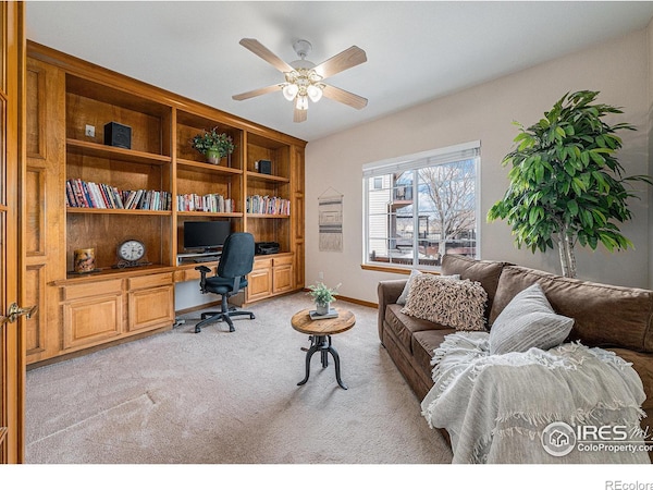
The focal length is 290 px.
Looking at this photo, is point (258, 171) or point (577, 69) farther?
point (258, 171)

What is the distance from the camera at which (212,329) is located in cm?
330

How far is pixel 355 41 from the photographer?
2.34 m

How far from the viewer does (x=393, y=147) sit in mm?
3901

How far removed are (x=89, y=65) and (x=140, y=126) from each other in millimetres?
889

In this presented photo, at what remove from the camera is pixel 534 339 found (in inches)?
52.9

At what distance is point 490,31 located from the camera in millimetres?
2215

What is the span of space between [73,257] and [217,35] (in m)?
2.59

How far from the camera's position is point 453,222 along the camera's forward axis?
3.48m

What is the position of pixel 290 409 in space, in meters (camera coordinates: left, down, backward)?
(0.23, 1.05, -1.83)

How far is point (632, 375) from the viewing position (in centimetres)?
110

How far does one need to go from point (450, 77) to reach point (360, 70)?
0.94 metres

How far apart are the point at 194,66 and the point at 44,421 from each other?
2933 mm

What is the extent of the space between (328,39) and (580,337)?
260 centimetres

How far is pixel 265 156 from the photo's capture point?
16.4 ft

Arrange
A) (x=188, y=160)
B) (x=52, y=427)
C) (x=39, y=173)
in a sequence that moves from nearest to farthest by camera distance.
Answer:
(x=52, y=427)
(x=39, y=173)
(x=188, y=160)

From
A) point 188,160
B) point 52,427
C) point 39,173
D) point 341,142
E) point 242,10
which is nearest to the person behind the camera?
point 52,427

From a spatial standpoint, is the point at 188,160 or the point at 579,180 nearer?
the point at 579,180

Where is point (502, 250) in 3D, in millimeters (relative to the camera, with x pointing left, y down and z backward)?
(-1854, 64, -3033)

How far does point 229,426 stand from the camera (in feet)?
5.50

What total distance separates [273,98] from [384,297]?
260 centimetres

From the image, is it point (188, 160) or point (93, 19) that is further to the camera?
point (188, 160)

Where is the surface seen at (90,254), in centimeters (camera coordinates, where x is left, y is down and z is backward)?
(233, 9, -285)
